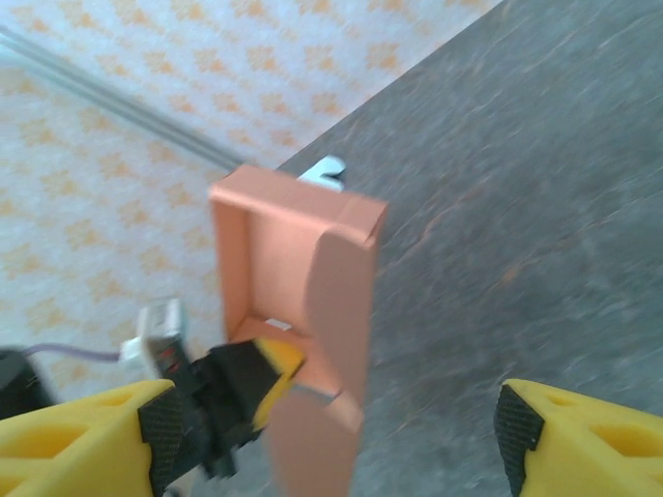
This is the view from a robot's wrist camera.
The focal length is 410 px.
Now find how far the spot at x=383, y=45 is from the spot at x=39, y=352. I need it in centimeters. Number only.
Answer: 69.2
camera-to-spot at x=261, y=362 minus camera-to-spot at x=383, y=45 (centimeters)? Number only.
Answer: -26.6
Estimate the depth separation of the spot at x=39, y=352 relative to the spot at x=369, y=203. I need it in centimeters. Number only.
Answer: 37.9
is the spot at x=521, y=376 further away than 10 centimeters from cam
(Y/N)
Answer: Y.
